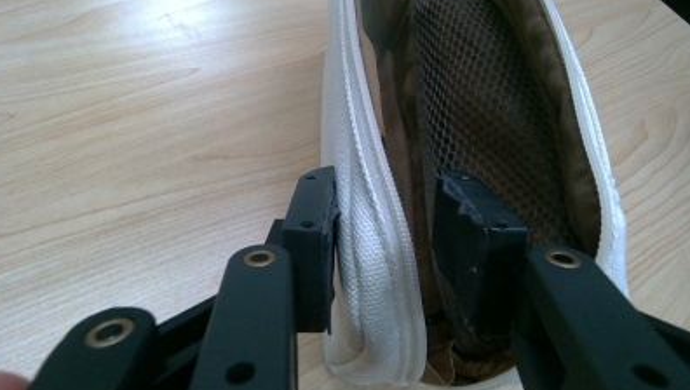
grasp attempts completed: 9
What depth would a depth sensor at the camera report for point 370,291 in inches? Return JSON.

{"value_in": 3.4}

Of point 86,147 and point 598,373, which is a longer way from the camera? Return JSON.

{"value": "point 86,147"}

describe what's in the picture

A black two-jaw gripper is positioned around one side of an open white pouch with a brown mesh lining, on a light wood-grain surface.

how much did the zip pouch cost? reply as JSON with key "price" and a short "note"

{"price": null, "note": "can't tell the price from the photo"}

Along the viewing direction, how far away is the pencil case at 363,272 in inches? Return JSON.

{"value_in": 3.4}

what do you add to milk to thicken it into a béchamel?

a roux of butter and flour

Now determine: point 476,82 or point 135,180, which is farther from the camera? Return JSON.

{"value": "point 135,180"}

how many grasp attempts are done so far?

9 attempts

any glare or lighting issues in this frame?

Yes, there's a bright glare patch on the surface at the upper left.

